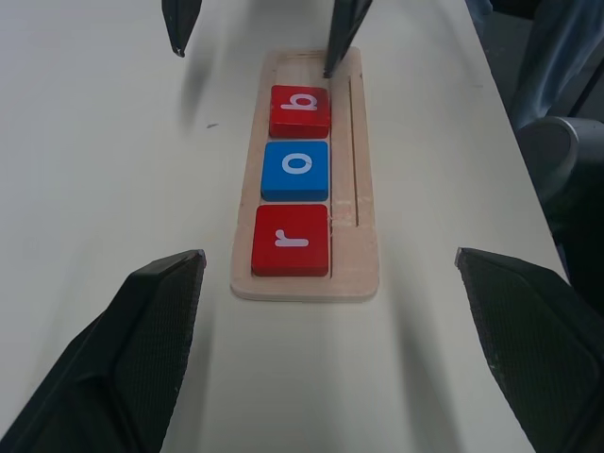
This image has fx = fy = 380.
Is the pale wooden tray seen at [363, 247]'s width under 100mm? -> yes
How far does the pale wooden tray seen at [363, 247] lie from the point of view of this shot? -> 0.146m
